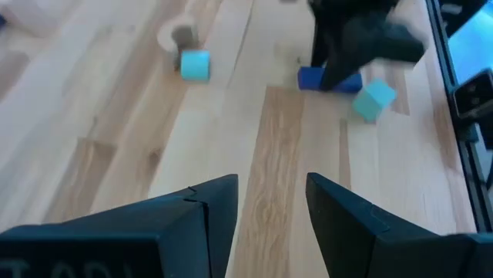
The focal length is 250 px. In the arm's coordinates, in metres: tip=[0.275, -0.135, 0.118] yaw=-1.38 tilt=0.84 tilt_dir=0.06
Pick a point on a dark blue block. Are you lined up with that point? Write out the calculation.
Dark blue block: pixel (310, 73)
Going straight down, the gripper lands at: (239, 228)
Error right in the picture ~ 0.081 m
Error up in the picture ~ 0.177 m
Picture right, in the arm's axes = (cos(yaw), sin(yaw)) = (cos(-1.38), sin(-1.38)) = (0.190, -0.982)
Picture up, in the arm's axes = (-sin(yaw), cos(yaw)) = (0.982, 0.190)
Move = error right * picture right + error up * picture up = 0.081 * (0.190, -0.982) + 0.177 * (0.982, 0.190) = (0.189, -0.046) m
Goal = tip + move = (0.275, -0.135) + (0.189, -0.046) = (0.464, -0.181) m
Distance to move = sqrt(0.189**2 + (-0.046)**2) = 0.195 m
Lined up (within 0.02 m)? 0.195 >= 0.02, so no
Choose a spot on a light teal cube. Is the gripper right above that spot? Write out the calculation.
Light teal cube: pixel (377, 95)
Going straight down, the gripper lands at: (239, 228)
Error right in the picture ~ 0.143 m
Error up in the picture ~ 0.134 m
Picture right, in the arm's axes = (cos(yaw), sin(yaw)) = (cos(-1.38), sin(-1.38)) = (0.190, -0.982)
Picture up, in the arm's axes = (-sin(yaw), cos(yaw)) = (0.982, 0.190)
Move = error right * picture right + error up * picture up = 0.143 * (0.190, -0.982) + 0.134 * (0.982, 0.190) = (0.159, -0.115) m
Goal = tip + move = (0.275, -0.135) + (0.159, -0.115) = (0.434, -0.250) m
Distance to move = sqrt(0.159**2 + (-0.115)**2) = 0.196 m
Lined up (within 0.02 m)? 0.196 >= 0.02, so no
